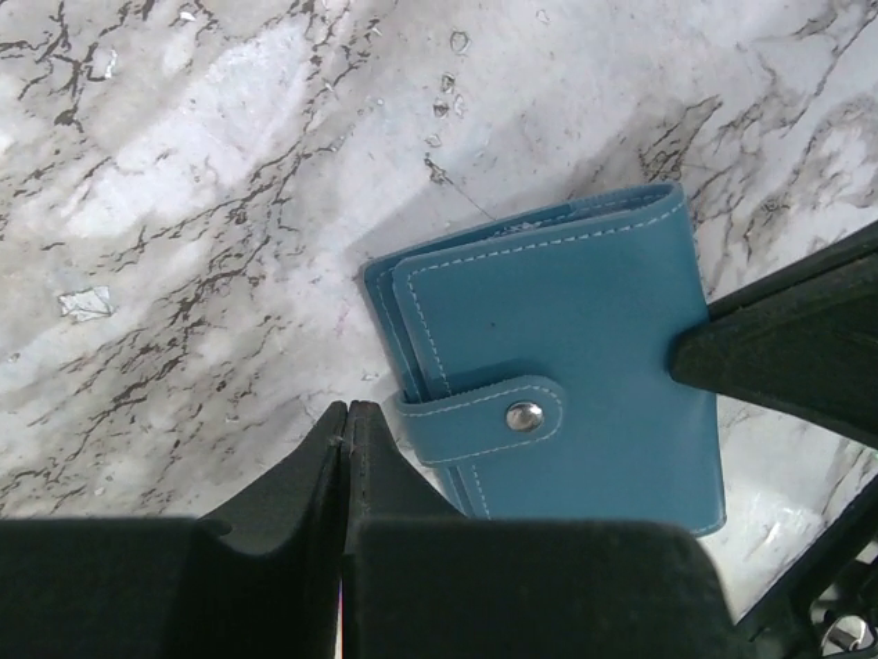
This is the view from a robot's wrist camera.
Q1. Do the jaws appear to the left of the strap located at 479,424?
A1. yes

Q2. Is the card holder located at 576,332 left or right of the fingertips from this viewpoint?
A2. right

